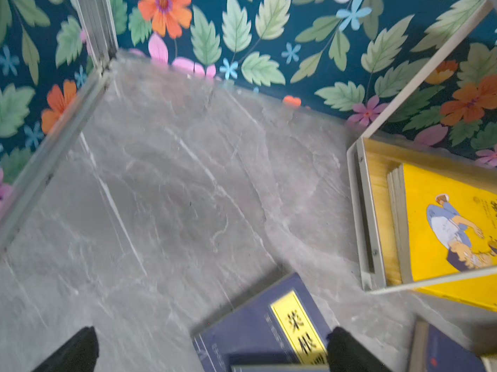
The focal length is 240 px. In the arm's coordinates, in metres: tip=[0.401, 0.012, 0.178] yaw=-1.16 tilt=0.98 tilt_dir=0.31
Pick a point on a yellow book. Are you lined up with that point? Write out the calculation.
Yellow book: pixel (463, 228)
Going straight down, the gripper lands at: (187, 345)
Gap right in the picture ≈ 0.320 m
Gap up in the picture ≈ 0.111 m
Picture right, in the arm's axes = (cos(yaw), sin(yaw)) = (cos(-1.16), sin(-1.16)) = (0.399, -0.917)
Picture up, in the arm's axes = (-sin(yaw), cos(yaw)) = (0.917, 0.399)
Move = gap right * picture right + gap up * picture up = 0.320 * (0.399, -0.917) + 0.111 * (0.917, 0.399) = (0.229, -0.249) m
New position = tip + move = (0.401, 0.012) + (0.229, -0.249) = (0.630, -0.237) m
Distance to move = sqrt(0.229^2 + (-0.249)^2) = 0.338 m
Lined up (within 0.02 m)? 0.338 >= 0.02, so no
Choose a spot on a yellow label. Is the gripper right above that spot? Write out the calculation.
Yellow label: pixel (305, 342)
Going straight down, the gripper lands at: (187, 345)
Gap right in the picture ≈ 0.119 m
Gap up in the picture ≈ 0.001 m
Picture right, in the arm's axes = (cos(yaw), sin(yaw)) = (cos(-1.16), sin(-1.16)) = (0.399, -0.917)
Picture up, in the arm's axes = (-sin(yaw), cos(yaw)) = (0.917, 0.399)
Move = gap right * picture right + gap up * picture up = 0.119 * (0.399, -0.917) + 0.001 * (0.917, 0.399) = (0.048, -0.109) m
New position = tip + move = (0.401, 0.012) + (0.048, -0.109) = (0.449, -0.097) m
Distance to move = sqrt(0.048^2 + (-0.109)^2) = 0.119 m
Lined up (within 0.02 m)? 0.119 >= 0.02, so no
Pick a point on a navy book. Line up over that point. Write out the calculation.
Navy book: pixel (275, 330)
Going straight down, the gripper lands at: (187, 345)
Gap right in the picture ≈ 0.088 m
Gap up in the picture ≈ 0.012 m
Picture right, in the arm's axes = (cos(yaw), sin(yaw)) = (cos(-1.16), sin(-1.16)) = (0.399, -0.917)
Picture up, in the arm's axes = (-sin(yaw), cos(yaw)) = (0.917, 0.399)
Move = gap right * picture right + gap up * picture up = 0.088 * (0.399, -0.917) + 0.012 * (0.917, 0.399) = (0.046, -0.076) m
New position = tip + move = (0.401, 0.012) + (0.046, -0.076) = (0.447, -0.064) m
Distance to move = sqrt(0.046^2 + (-0.076)^2) = 0.089 m
Lined up before the move (within 0.02 m)? 0.089 >= 0.02, so no
